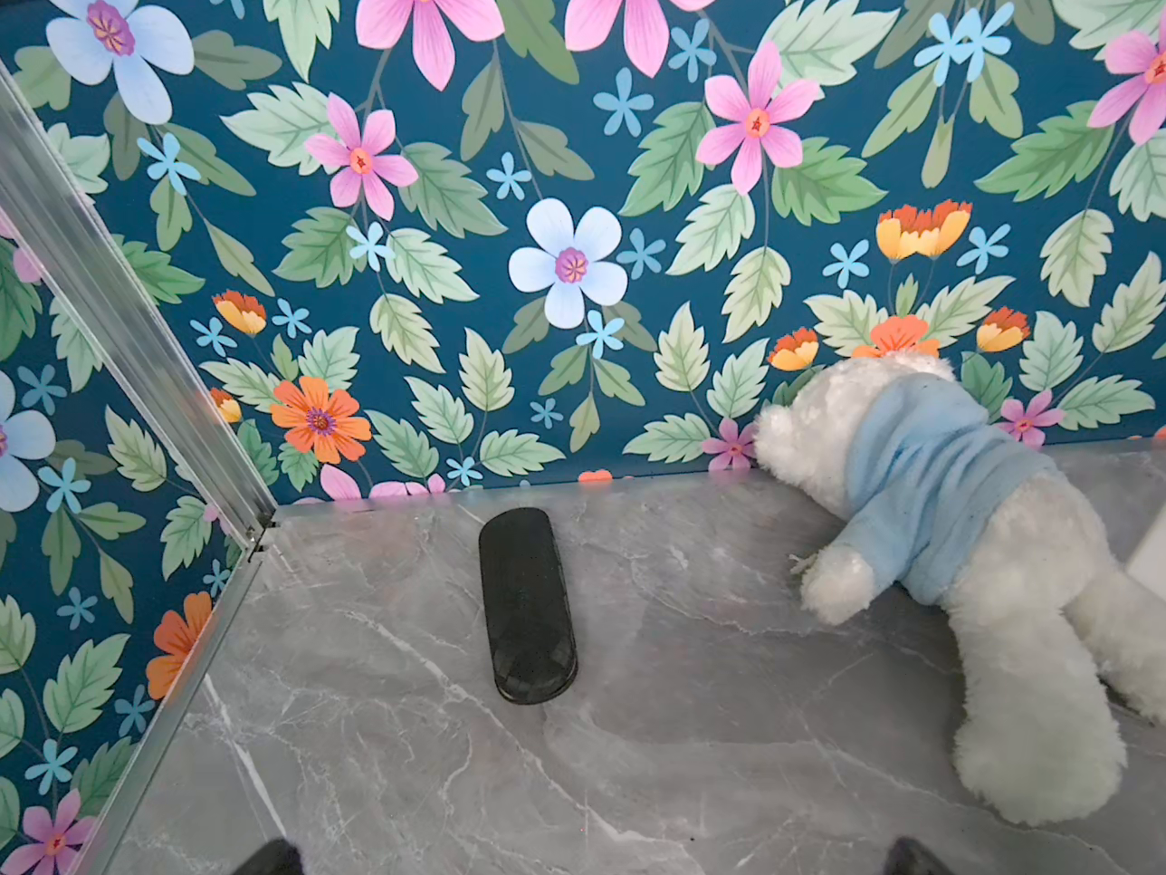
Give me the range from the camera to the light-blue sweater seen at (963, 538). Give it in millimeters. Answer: About 350 millimeters from the camera.
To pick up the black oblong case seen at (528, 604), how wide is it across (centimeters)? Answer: Close to 6.0 centimeters.
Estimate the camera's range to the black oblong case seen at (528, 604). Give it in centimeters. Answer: The camera is 42.9 centimeters from the black oblong case seen at (528, 604).
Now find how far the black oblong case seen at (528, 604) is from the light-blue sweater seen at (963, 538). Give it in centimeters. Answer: The distance is about 27.6 centimeters.
